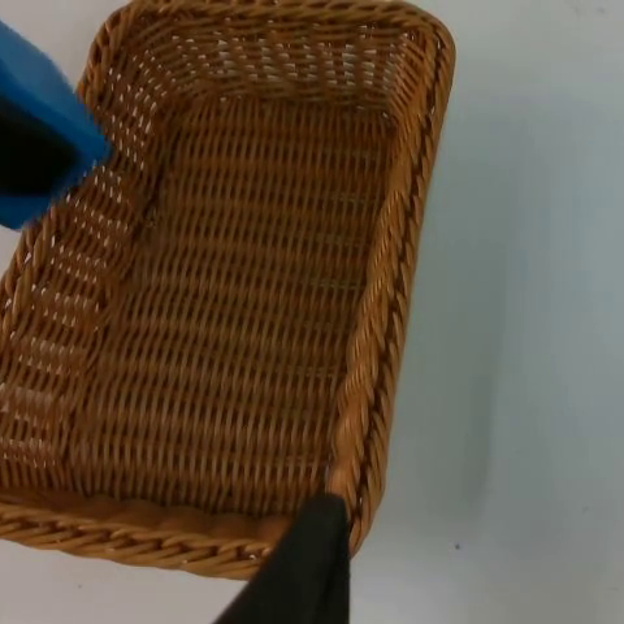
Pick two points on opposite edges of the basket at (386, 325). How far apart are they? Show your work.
Actual span ≈ 18.7 cm
Edge pixels: (20, 242), (407, 307)
Apparent span = √((407 − 20)² + (307 − 242)²) = 392 px
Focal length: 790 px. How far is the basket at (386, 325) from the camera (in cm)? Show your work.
Distance from the camera = focal length × actual span ÷ apparent span = 790 × 18.7 ÷ 392 = 37.7 cm
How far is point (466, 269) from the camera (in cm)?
43.2
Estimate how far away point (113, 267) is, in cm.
41.9
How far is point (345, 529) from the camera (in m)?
0.105
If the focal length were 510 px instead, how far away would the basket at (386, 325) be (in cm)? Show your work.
Distance from the camera = focal length × actual span ÷ apparent span = 510 × 18.7 ÷ 392 = 24.3 cm
